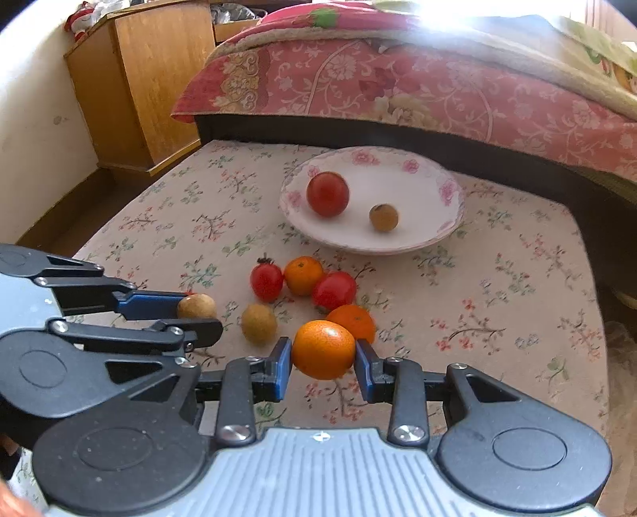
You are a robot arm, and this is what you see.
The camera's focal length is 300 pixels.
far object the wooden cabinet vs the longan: The wooden cabinet.
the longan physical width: 2.6 centimeters.
